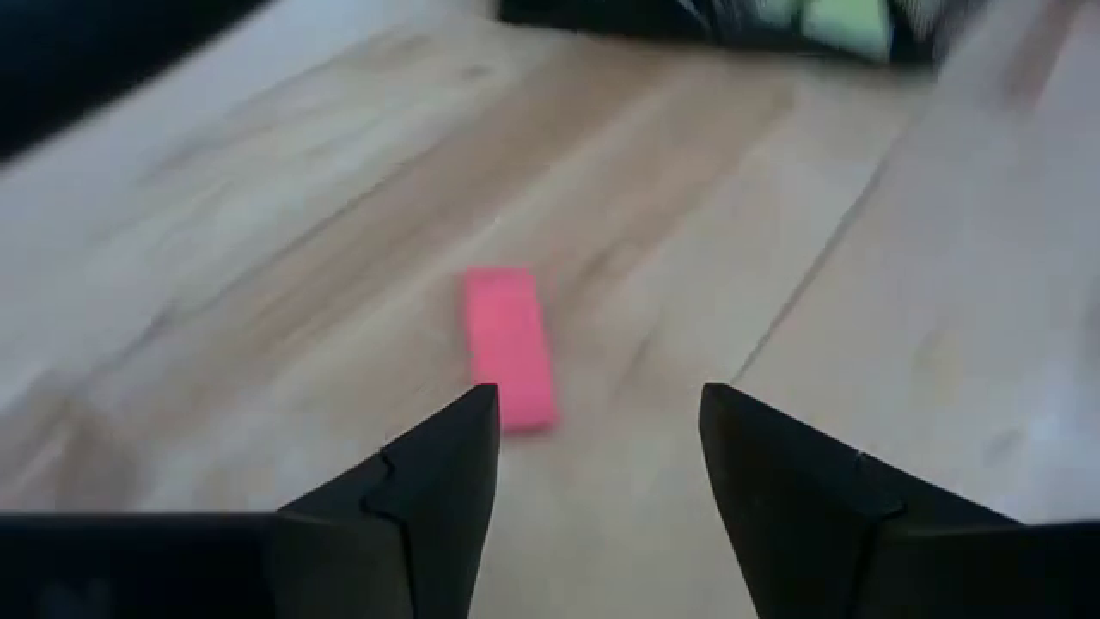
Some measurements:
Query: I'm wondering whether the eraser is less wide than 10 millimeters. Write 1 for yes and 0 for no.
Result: 0
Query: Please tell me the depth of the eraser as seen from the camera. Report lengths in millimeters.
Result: 159 millimeters
